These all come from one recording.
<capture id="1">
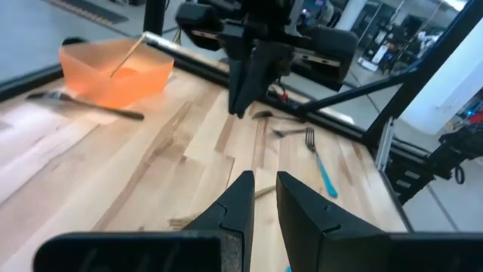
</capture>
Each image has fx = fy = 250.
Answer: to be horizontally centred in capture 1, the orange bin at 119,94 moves right.
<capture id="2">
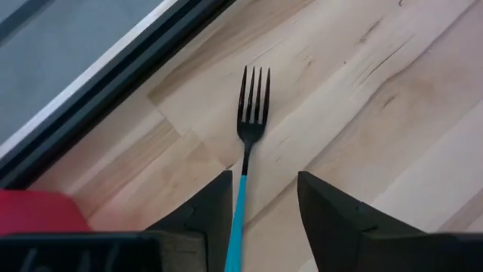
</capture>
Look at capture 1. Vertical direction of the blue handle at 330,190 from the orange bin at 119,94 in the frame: down
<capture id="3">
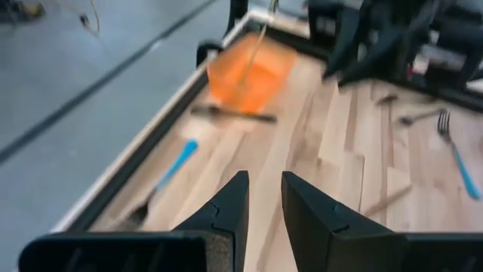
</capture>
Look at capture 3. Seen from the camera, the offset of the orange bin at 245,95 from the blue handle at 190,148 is 0.098 m right, 0.101 m up and 0.047 m forward.
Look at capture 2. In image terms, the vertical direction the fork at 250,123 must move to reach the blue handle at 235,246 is down.
